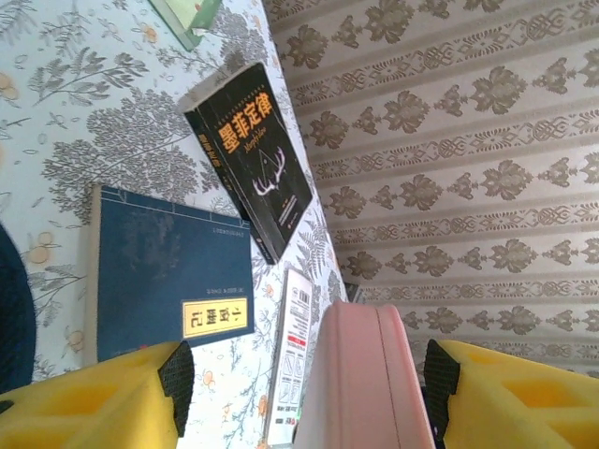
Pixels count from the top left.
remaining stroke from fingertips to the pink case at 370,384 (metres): 0.006
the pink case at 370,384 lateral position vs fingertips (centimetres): right: 1.8
